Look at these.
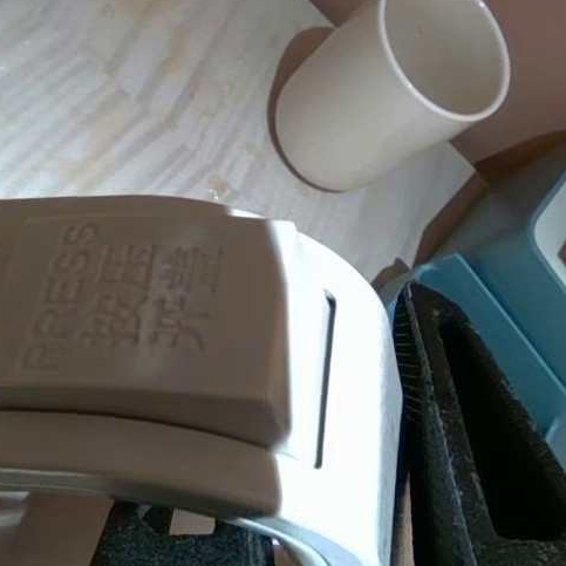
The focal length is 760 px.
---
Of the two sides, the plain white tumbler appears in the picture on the right.
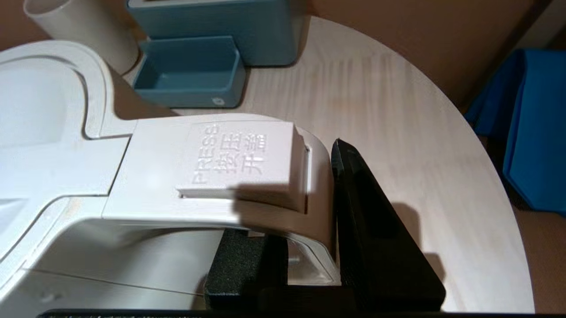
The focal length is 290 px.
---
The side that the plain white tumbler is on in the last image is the left.
